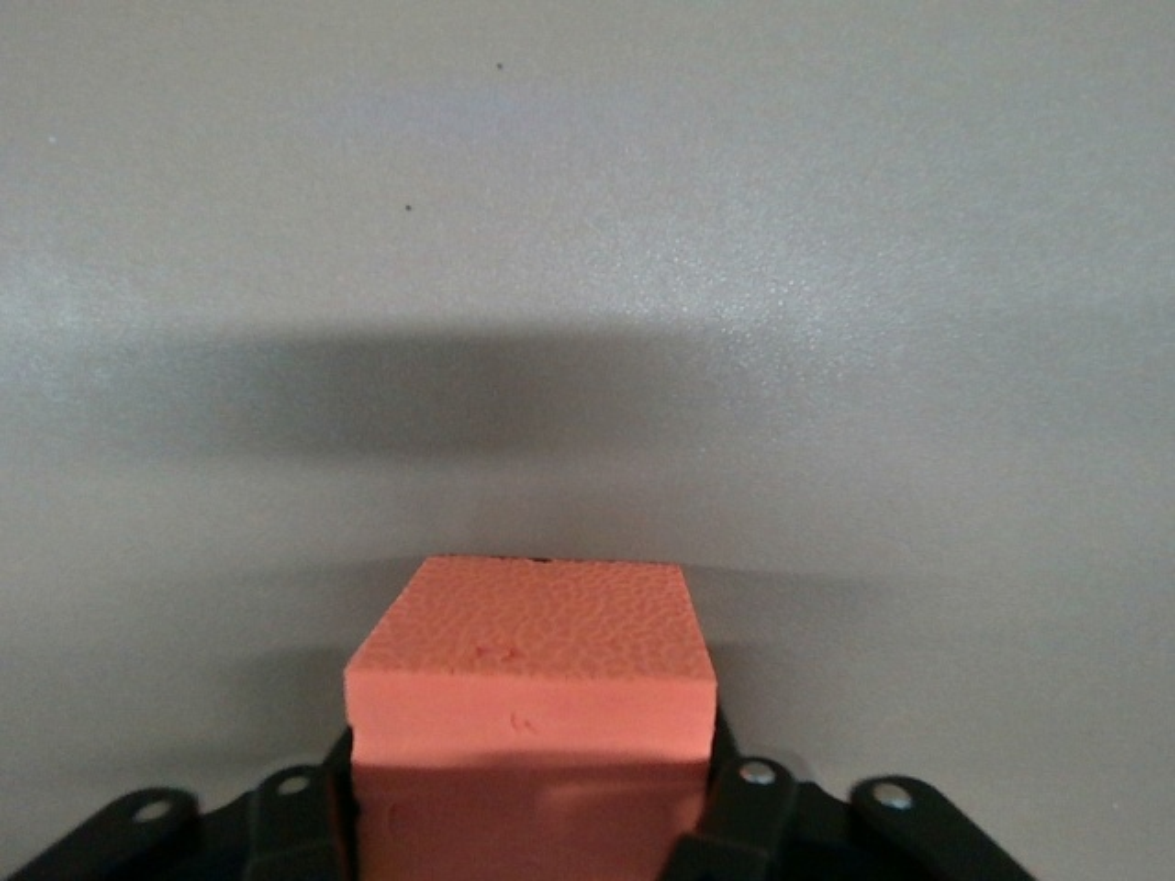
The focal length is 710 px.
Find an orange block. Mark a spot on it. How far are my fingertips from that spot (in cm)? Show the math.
Where the fingertips would meet: pixel (544, 701), depth: about 16.4 cm
Orange block: pixel (533, 702), depth: about 11.5 cm
Ahead = object depth - fingertip depth = 11.5 - 16.4 = -4.9 cm
Right of the fingertips: about 0.1 cm
Down from the fingertips: about -1.8 cm
Total distance = sqrt(ahead^2 + right^2 + down^2) = sqrt((-4.9)^2 + 0.1^2 + (-1.8)^2) = 5.2 cm
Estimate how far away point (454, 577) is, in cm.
15.6
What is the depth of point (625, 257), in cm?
15.8
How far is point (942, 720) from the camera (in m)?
0.171
